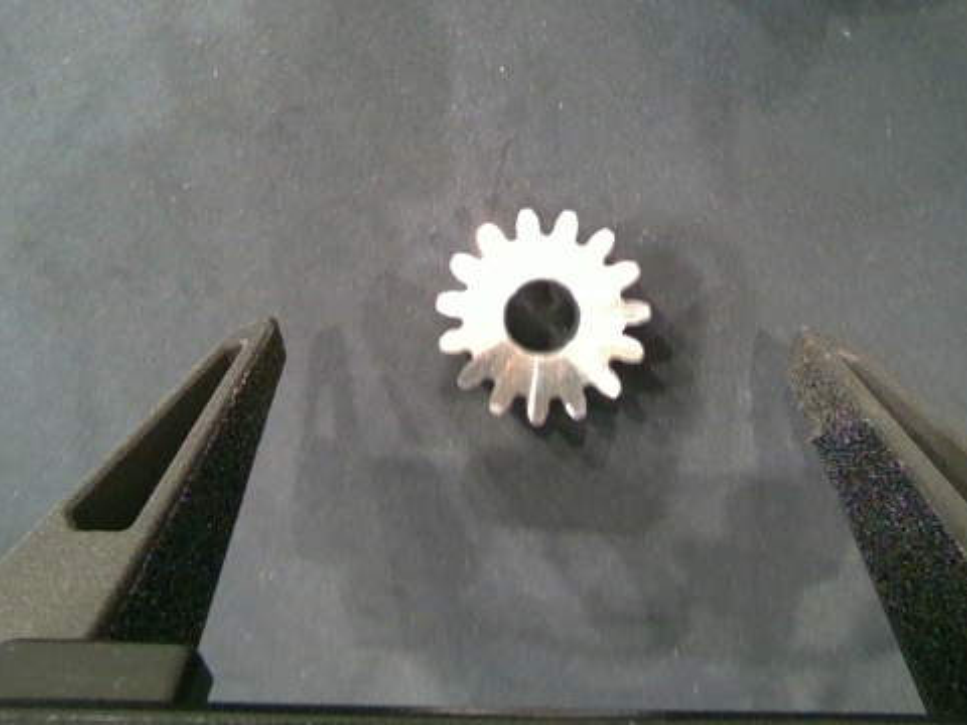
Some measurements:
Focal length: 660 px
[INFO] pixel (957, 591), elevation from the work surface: 7.7cm
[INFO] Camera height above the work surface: 15.5cm
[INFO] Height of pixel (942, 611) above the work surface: 7.5cm
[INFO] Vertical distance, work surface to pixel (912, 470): 6.7cm
